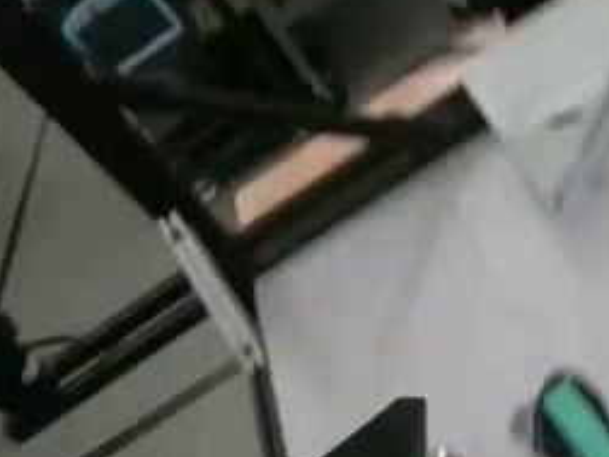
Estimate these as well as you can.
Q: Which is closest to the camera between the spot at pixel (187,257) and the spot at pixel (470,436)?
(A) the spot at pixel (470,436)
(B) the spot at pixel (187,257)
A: (A) the spot at pixel (470,436)
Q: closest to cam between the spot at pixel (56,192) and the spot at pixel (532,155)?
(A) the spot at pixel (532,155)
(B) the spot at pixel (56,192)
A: (A) the spot at pixel (532,155)
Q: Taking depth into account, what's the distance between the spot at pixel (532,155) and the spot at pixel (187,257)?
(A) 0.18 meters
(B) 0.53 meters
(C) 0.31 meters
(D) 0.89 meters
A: (C) 0.31 meters
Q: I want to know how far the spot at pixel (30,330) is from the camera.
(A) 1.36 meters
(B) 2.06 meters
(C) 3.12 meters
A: (C) 3.12 meters
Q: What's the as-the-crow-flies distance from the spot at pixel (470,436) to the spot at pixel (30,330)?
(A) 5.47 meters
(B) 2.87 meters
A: (B) 2.87 meters
